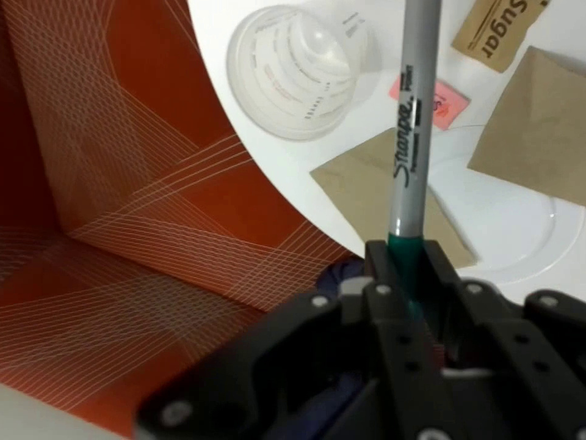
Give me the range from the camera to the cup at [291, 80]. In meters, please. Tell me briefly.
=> Along the camera's viewing axis, the cup at [291, 80] is 0.369 m out.
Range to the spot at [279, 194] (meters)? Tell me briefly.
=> The spot at [279, 194] appears at a camera distance of 0.844 m.
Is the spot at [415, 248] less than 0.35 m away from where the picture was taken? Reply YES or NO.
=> YES
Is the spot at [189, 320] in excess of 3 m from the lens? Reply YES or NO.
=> NO
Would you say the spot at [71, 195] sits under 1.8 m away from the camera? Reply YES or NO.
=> YES
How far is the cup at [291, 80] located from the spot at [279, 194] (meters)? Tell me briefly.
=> Measured point to point, the cup at [291, 80] and the spot at [279, 194] are 0.480 m apart.
